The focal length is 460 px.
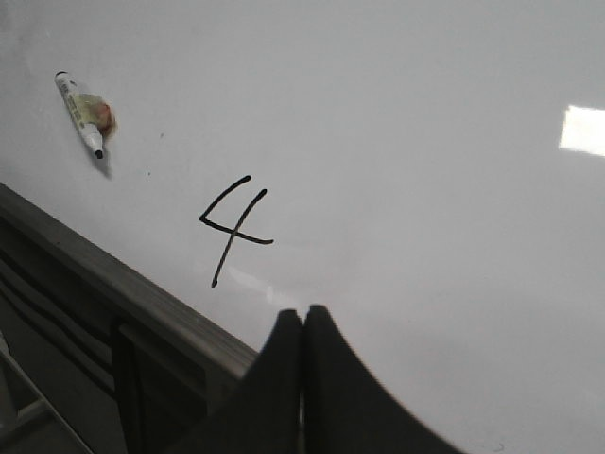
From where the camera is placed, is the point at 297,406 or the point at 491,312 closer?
the point at 297,406

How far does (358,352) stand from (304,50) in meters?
0.216

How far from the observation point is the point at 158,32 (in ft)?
1.432

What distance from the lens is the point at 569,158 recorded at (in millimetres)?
233

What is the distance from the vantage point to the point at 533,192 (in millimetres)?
235

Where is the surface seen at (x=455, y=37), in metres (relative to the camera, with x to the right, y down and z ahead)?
(0.091, -0.110, 0.285)

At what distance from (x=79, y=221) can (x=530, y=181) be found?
1.133 feet

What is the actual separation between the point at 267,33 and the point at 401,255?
215mm

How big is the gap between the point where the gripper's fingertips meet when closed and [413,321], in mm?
136

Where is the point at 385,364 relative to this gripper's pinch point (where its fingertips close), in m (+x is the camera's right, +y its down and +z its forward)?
(0.040, 0.044, 0.122)

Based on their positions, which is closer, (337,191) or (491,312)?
(491,312)

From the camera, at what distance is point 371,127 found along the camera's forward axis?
29.1 cm

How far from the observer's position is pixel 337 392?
7.7cm

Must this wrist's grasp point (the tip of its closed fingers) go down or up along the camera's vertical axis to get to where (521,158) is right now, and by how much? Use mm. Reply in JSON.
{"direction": "up", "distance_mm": 62}

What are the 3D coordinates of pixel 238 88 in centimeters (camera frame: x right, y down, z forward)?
(-5.2, -10.0, 35.9)

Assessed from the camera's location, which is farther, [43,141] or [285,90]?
[43,141]

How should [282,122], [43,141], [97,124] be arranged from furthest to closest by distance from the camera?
1. [43,141]
2. [97,124]
3. [282,122]

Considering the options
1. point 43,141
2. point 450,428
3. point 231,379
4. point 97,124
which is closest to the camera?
point 450,428

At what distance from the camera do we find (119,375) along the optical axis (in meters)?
0.494

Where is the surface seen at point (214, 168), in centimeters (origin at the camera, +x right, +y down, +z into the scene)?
(-6.8, -3.6, 34.2)

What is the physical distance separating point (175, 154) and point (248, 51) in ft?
0.328

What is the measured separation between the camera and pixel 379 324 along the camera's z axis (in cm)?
24.7

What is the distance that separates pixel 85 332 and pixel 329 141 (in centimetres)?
34.6

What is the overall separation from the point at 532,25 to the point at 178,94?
0.268m

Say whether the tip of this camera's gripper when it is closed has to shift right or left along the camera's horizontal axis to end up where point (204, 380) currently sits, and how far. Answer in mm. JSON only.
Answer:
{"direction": "left", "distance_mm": 70}

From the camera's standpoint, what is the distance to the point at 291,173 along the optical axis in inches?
12.10

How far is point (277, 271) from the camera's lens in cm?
28.7
